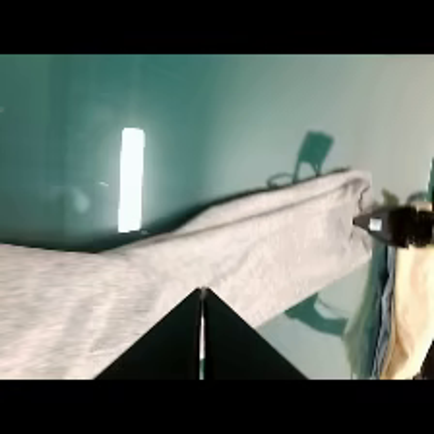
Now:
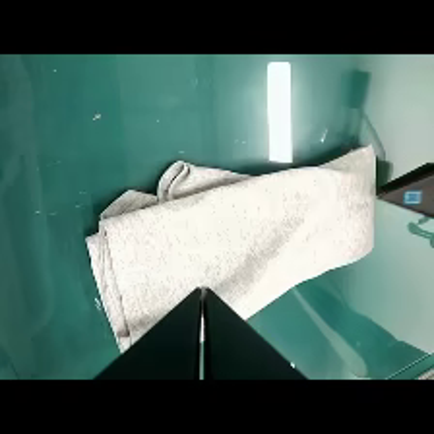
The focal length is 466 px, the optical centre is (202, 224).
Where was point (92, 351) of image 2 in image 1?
out of view
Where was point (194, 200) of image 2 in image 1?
[125, 252]
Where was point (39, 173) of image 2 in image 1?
out of view
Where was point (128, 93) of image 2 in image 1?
[46, 88]
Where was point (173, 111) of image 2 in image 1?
[101, 126]
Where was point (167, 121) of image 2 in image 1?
[93, 138]
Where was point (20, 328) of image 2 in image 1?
out of view
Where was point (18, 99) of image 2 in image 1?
out of view
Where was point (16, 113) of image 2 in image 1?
out of view
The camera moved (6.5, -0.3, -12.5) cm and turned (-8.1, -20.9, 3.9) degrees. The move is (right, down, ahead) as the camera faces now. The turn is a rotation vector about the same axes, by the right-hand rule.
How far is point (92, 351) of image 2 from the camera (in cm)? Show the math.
Same point in image 1: out of view, so can't triangulate
Estimated depth ≈ 42.9 cm
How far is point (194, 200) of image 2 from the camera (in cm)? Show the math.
Same point in image 1: (125, 252)
Lens distortion: small
With the camera's turn undone = (125, 252) rotated by (8.1, 20.9, -3.9) degrees = (297, 185)
Parallax in x = 297 − 194 = 103 px
Pixels from centre = 297 − 202 = 95 px
Depth = (focal length × move right − pixels from centre × move ahead) / parallax = (466 × 6.5 − 95 × (-12.5)) / 103 = (3029 − (-1187.5)) / 103 = 4216.5 / 103 = 40.9 cm
